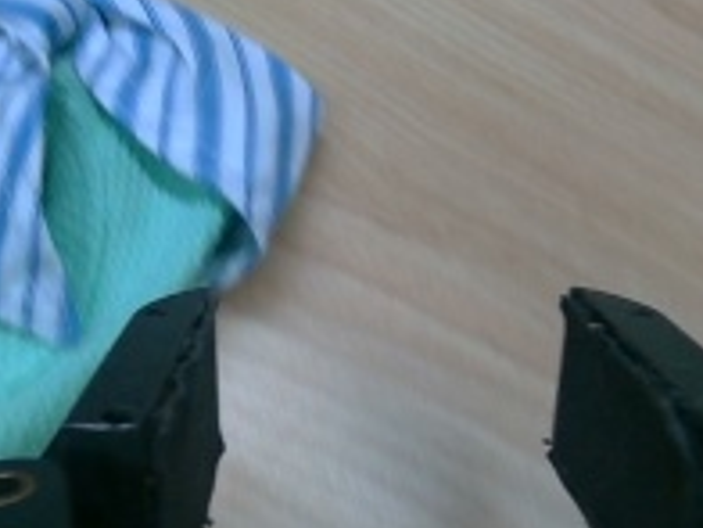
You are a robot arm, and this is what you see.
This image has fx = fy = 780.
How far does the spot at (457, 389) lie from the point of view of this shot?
5.7 in

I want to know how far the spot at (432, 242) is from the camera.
6.2 in

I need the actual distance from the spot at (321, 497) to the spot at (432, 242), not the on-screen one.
2.2 in

